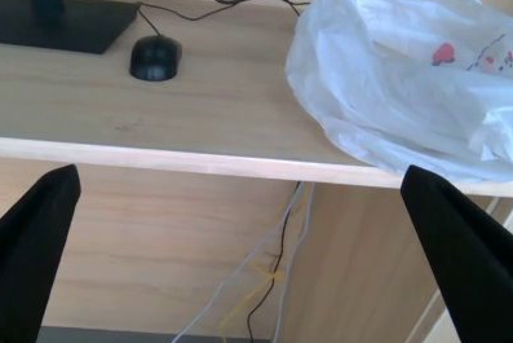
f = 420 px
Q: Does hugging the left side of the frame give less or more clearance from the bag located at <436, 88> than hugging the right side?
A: more
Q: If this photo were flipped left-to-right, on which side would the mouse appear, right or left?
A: right
